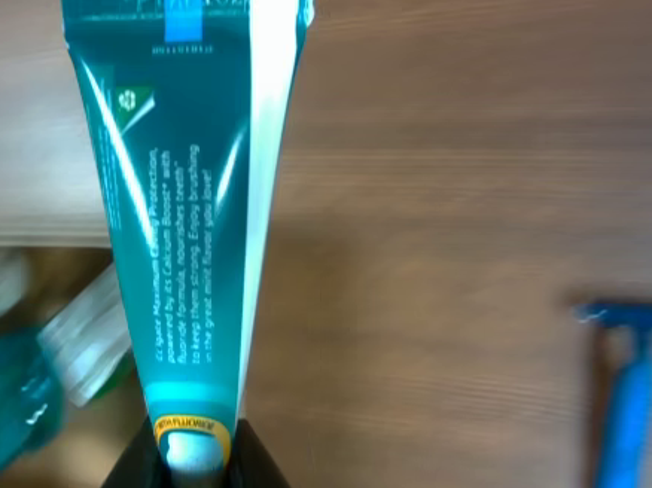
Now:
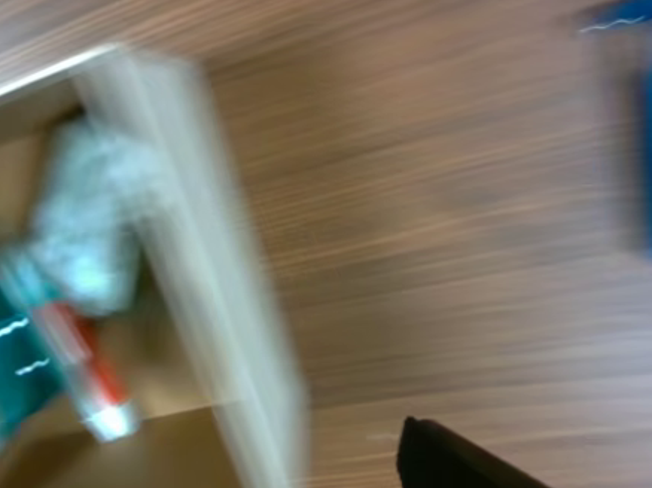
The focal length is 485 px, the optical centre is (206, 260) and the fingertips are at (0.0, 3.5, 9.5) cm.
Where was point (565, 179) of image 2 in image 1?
[532, 425]
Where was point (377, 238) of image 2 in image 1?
[351, 416]
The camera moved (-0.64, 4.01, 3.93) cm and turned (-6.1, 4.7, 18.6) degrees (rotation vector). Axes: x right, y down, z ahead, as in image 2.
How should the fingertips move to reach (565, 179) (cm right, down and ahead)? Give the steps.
In image 1: (532, 425)
Lens distortion: small
Corrected for the turn = (532, 425) rotated by (6.1, -4.7, -18.6) degrees = (497, 266)
Parallax in y = 266 - 179 = 87 px
Pixels from centre = 266 - 260 = 6 px
Depth = (focal length × move down - pixels from centre × move ahead) / parallax = (485 × 4.01 - 6 × 3.93) / 87 = (1944.85 - 23.58) / 87 = 1921.27 / 87 = 22.1 cm
Right of the camera ≈ 16.6 cm
Down from the camera ≈ -3.7 cm
From the fingertips = (right, down, depth) - fingertips = (16.6, -3.7, 22.1) - (0.0, 3.5, 9.5) = (16.6, -7.2, 12.6) cm
Between the fingers? no
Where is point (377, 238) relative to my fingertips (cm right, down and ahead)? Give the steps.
In image 1: (351, 416)
Lens distortion: small
Corrected for the turn = (351, 416) rotated by (6.1, -4.7, -18.6) degrees = (338, 314)
Parallax in y = 314 - 238 = 76 px
Pixels from centre = 314 - 260 = 54 px
Depth = (focal length × move down - pixels from centre × move ahead) / parallax = (485 × 4.01 - 54 × 3.93) / 76 = (1944.85 - 212.22) / 76 = 1732.63 / 76 = 22.8 cm
Right of the camera = (x - centre x) × depth / focal length = (377 - 206) × 22.8 / 485 = 8.0 cm
Down from the camera = (y - centre y) × depth / focal length = (238 - 260) × 22.8 / 485 = -1.0 cm
From the fingertips = (right, down, depth) - fingertips = (8.0, -1.0, 22.8) - (0.0, 3.5, 9.5) = (8.0, -4.5, 13.3) cm
Between the fingers? no
